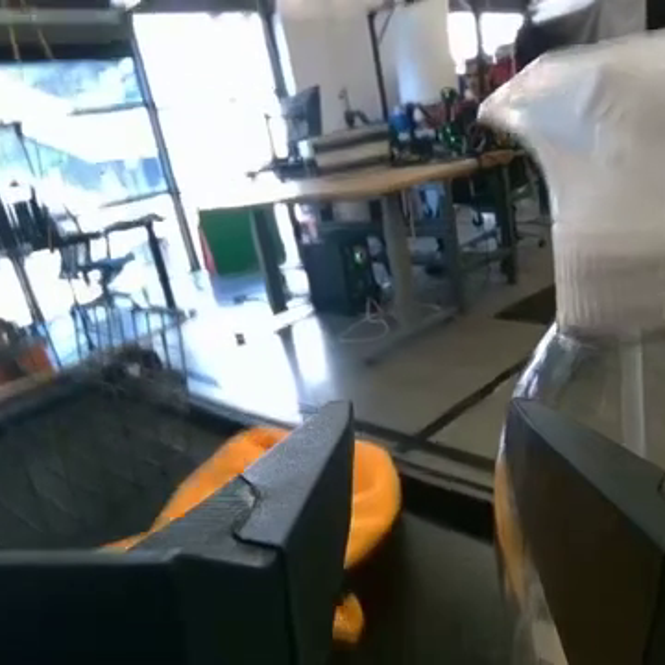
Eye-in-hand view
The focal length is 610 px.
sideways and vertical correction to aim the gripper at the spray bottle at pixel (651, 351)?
4.9 cm right and 0.4 cm up in the gripper's own frame.
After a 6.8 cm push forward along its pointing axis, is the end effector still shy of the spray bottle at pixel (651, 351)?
No
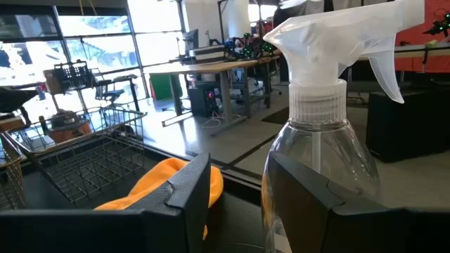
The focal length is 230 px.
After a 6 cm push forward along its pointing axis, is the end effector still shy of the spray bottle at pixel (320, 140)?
No
